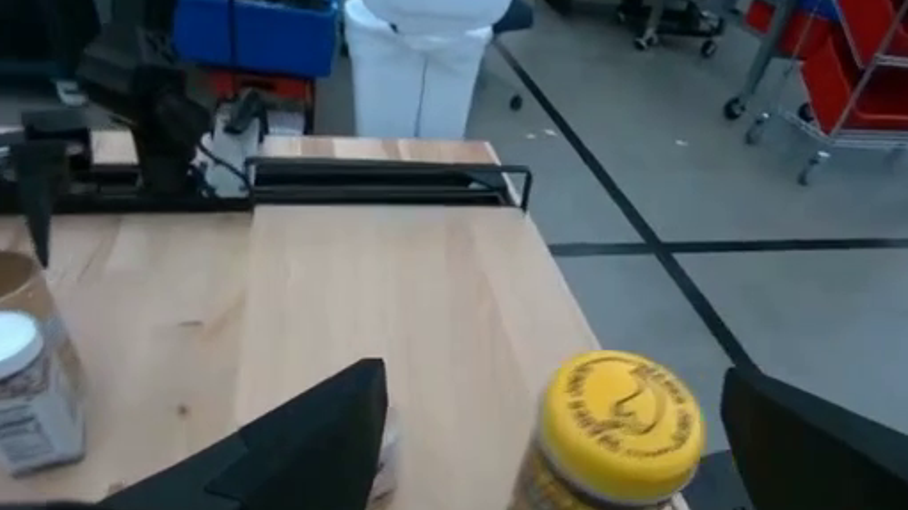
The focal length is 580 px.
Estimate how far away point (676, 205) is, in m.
2.353
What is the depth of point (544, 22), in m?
4.154
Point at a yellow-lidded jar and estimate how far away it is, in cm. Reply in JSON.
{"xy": [617, 445], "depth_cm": 15.8}
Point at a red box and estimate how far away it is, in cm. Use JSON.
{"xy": [898, 102], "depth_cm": 274.6}
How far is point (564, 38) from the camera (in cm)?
390.5
